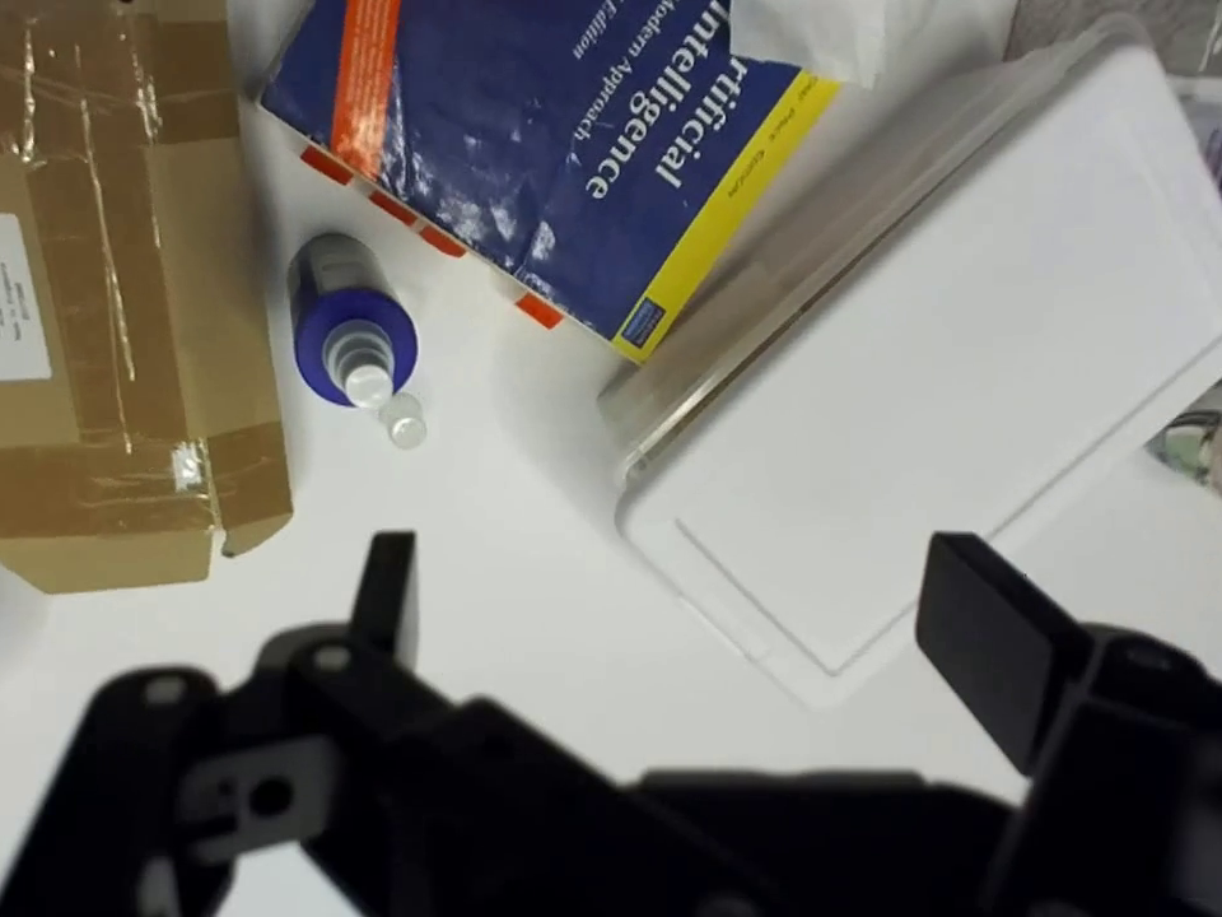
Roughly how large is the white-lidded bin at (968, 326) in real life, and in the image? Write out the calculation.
Actual span ≈ 32.9 cm
Opposite edges: (669, 581), (1191, 132)
Span in the image = √((1191 − 669)² + (581 − 132)²) = 689 px
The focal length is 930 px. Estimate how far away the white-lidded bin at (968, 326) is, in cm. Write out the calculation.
Depth = focal length × actual span / span in the image = 930 × 32.9 / 689 = 44.4 cm
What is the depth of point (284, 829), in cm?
11.6
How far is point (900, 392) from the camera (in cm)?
46.8
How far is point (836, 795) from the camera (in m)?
0.094
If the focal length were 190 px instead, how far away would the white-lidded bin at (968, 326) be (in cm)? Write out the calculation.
Depth = focal length × actual span / span in the image = 190 × 32.9 / 689 = 9.1 cm
